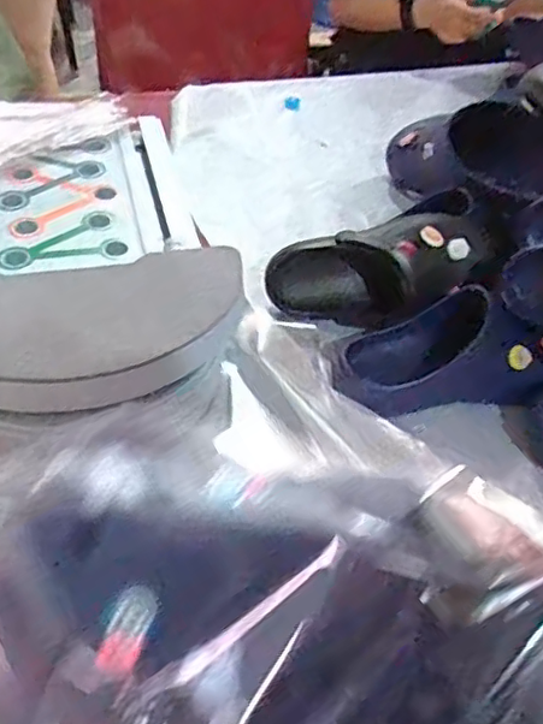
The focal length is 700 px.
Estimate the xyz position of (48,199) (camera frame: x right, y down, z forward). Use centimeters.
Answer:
(-25.3, -18.4, 79.2)

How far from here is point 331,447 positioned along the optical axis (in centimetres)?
66.1

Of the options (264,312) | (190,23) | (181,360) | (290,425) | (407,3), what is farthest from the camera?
(190,23)

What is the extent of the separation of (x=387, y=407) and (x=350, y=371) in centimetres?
5.3

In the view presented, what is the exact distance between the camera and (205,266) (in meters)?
0.67

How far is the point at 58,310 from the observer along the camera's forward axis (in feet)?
2.09

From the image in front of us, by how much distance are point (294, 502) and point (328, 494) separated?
1.23 inches

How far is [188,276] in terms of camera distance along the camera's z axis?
0.66 m

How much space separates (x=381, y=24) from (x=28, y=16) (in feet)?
2.33

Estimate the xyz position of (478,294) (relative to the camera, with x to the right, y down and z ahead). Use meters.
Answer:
(0.204, -0.066, 0.701)

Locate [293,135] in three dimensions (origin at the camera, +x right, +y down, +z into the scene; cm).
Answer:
(3.2, -33.6, 105.5)

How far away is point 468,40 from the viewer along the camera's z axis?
3.727ft

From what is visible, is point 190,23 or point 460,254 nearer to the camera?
point 460,254

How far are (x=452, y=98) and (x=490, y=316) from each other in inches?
21.42

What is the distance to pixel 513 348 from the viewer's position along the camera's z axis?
0.70m

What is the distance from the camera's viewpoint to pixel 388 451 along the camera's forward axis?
652mm

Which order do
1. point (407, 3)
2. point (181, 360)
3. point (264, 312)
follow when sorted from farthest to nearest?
point (407, 3)
point (264, 312)
point (181, 360)

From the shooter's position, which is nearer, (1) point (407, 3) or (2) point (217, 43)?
(1) point (407, 3)

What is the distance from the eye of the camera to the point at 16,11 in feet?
4.57

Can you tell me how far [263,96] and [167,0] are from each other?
1.445 ft

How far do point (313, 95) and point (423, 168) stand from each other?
27.3cm

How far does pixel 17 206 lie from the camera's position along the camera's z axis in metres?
0.78

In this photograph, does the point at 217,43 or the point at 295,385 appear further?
the point at 217,43
